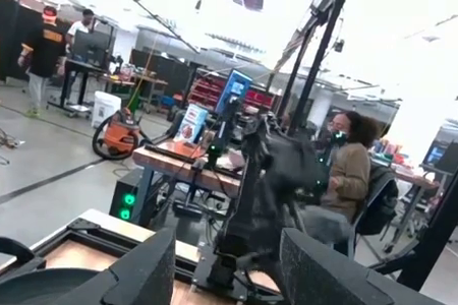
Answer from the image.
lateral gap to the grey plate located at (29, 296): Left by 18.3 centimeters
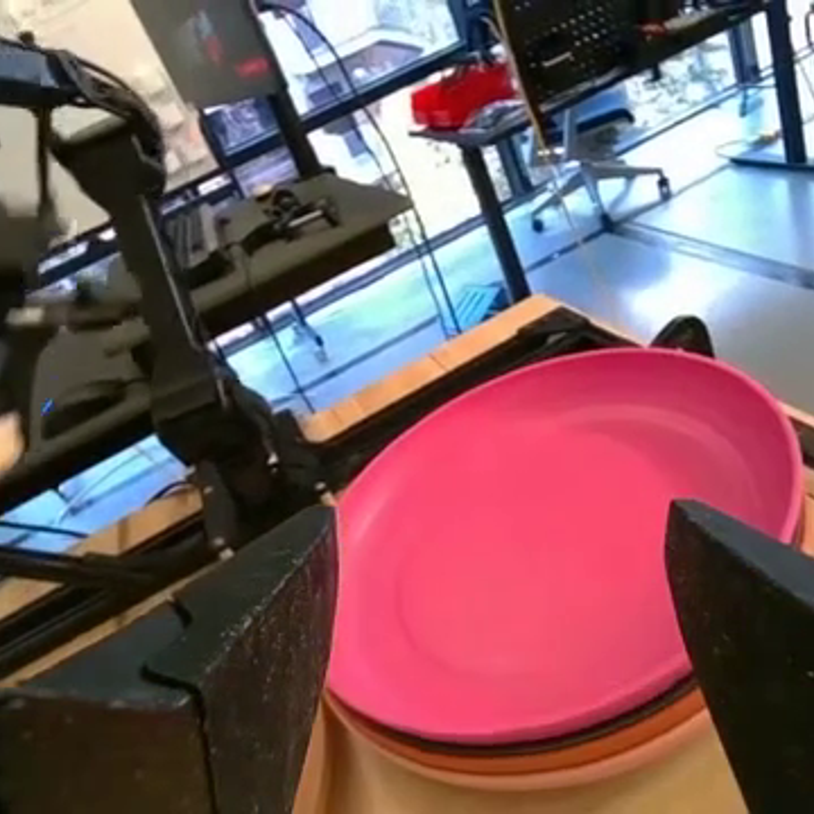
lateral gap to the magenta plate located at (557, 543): Right by 3.8 centimeters
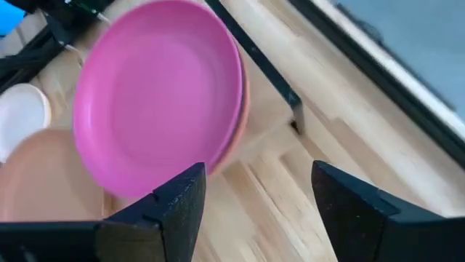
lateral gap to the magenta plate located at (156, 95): Left by 9.6 centimeters
